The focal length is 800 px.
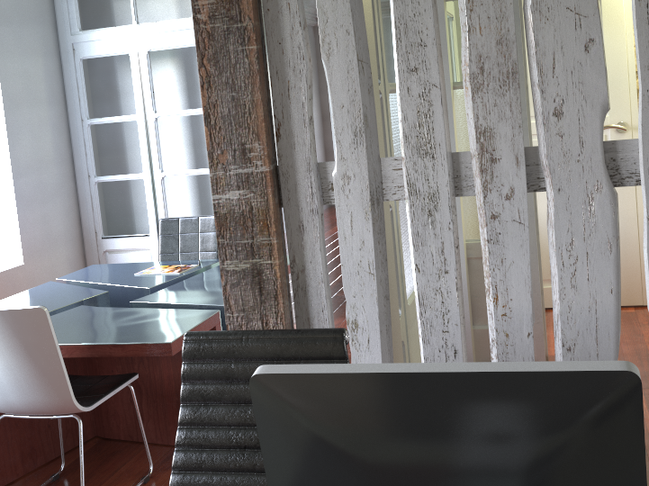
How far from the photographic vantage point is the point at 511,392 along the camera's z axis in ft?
3.13

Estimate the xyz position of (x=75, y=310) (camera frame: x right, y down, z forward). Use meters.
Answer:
(-1.23, 0.33, 4.05)

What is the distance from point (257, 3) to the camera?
2.13 metres

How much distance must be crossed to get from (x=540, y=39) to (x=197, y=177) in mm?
4484

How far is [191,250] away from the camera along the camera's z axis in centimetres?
523

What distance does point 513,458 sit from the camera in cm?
97

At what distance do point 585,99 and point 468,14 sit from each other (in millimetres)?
366

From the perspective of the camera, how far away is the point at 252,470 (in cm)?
194

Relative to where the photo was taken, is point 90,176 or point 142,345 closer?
point 142,345

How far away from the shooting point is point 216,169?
221cm

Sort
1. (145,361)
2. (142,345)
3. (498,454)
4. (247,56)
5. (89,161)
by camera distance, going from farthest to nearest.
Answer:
(89,161), (145,361), (142,345), (247,56), (498,454)

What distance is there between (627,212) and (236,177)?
12.5 feet

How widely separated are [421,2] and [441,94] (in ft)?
0.81

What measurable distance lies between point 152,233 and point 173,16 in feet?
5.39

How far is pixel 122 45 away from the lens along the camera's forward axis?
575 centimetres

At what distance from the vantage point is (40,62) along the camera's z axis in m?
5.69

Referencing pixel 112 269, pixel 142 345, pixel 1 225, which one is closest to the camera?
pixel 142 345

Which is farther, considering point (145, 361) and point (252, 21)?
point (145, 361)

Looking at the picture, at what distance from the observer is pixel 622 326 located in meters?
5.01

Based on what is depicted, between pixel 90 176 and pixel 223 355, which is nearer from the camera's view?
pixel 223 355

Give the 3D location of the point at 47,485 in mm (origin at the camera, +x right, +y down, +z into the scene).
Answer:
(-1217, 1061, 3698)

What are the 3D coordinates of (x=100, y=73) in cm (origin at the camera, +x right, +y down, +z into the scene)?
(-175, -133, 623)

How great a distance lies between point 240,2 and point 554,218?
1005 mm
